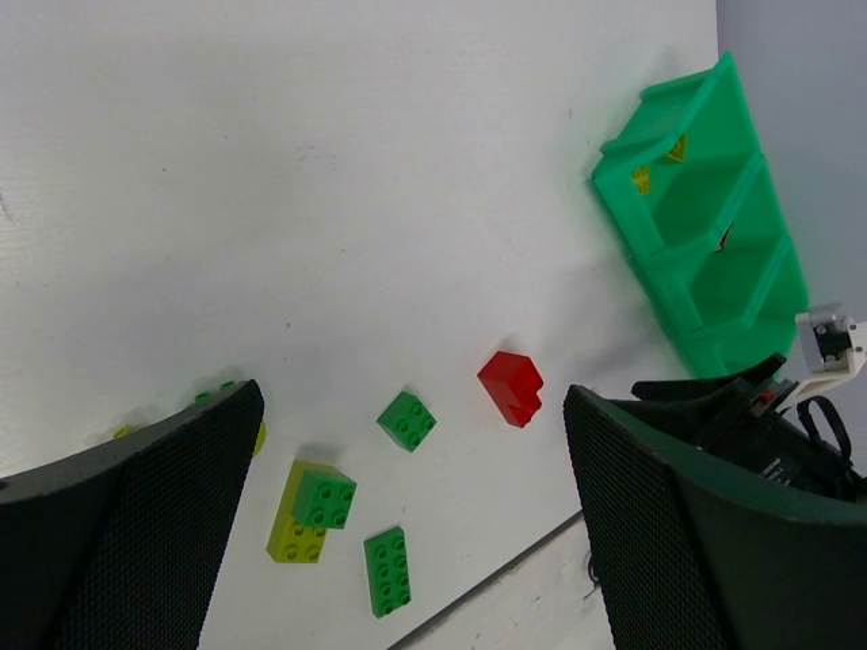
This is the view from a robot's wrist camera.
Starting above the red lego located at (512,382), does the gripper need to move right in the image to reach the yellow-green lego located at (293,542)?
a: no b: yes
a

If the yellow-green lego located at (293,542) were slid sideways to the farther side edge of the photo, which edge would it reach, right or left?
a: right b: left
a

